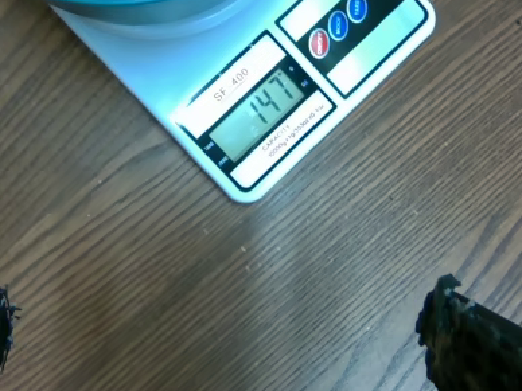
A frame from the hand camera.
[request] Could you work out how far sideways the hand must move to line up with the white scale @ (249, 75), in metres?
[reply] right 0.014m
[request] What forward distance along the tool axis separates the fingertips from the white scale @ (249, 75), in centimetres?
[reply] ~15.2cm
